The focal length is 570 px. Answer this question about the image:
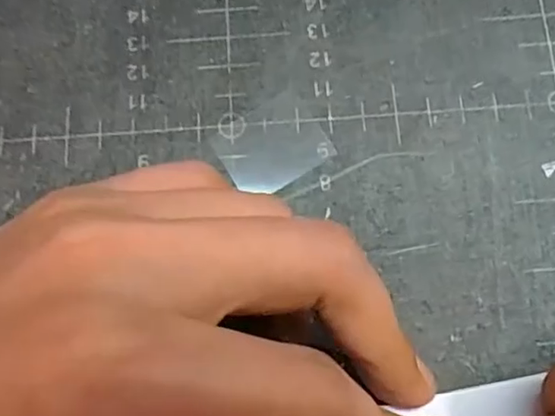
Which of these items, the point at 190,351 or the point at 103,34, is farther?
the point at 103,34

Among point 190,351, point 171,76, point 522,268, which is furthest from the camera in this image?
point 171,76

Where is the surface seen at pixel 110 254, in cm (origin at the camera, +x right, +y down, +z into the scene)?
(-3.0, 0.8, 10.4)

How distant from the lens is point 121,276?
101 mm

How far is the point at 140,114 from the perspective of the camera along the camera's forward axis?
0.176m

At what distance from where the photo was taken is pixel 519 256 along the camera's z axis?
6.29 inches

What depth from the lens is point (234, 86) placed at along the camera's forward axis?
0.582ft

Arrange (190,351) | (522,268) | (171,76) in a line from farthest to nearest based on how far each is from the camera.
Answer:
(171,76) → (522,268) → (190,351)

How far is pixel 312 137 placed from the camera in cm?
17.2

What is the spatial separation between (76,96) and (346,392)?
0.405 feet

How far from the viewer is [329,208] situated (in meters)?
0.166

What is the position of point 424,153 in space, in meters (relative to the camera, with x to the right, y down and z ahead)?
(0.044, -0.016, 0.169)

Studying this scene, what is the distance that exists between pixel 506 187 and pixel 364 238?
0.145ft

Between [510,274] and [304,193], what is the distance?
0.205ft

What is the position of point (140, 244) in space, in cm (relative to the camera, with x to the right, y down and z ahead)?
(-2.6, 0.7, 10.7)

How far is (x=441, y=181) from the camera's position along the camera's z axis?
167 millimetres

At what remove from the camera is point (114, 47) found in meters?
0.183

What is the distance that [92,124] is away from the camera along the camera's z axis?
0.578ft

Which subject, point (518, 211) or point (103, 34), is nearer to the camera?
point (518, 211)

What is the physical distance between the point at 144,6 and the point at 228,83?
39 mm

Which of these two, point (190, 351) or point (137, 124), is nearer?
point (190, 351)

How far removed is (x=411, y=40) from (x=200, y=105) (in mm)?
69

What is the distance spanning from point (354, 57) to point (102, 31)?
0.081 metres
